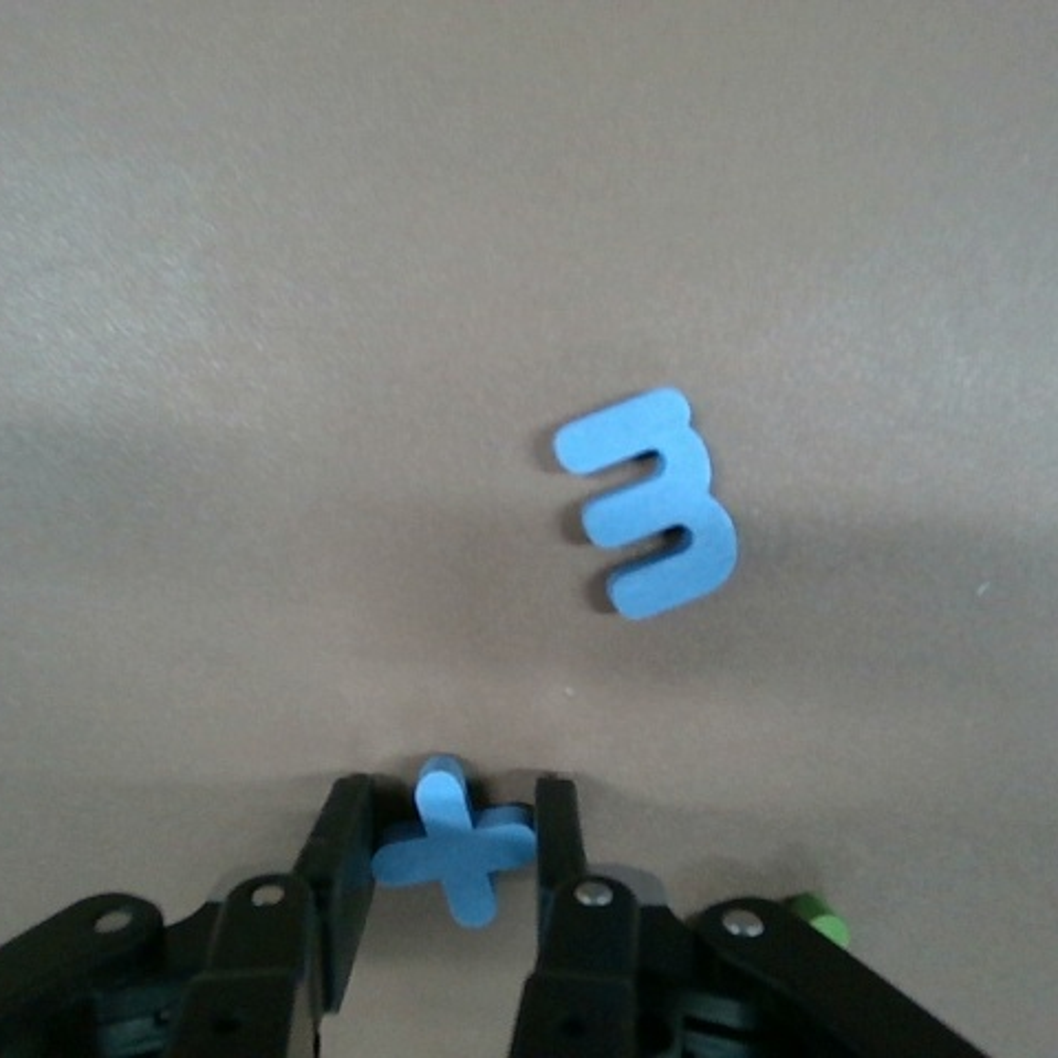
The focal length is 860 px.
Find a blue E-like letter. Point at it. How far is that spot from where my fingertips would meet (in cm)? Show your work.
Where the fingertips would meet: pixel (451, 861), depth ≈ 16.4 cm
Blue E-like letter: pixel (651, 503), depth ≈ 14.6 cm
Forward = object depth − fingertip depth = 14.6 − 16.4 = -1.8 cm
Right of the fingertips ≈ 3.5 cm
Down from the fingertips ≈ -6.8 cm
Distance = √(forward² + right² + down²) = √((-1.8)² + 3.5² + (-6.8)²) = 7.9 cm
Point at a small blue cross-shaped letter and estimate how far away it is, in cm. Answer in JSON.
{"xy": [457, 838], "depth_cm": 15.1}
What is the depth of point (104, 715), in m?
0.155
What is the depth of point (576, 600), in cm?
15.6
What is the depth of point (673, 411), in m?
0.144
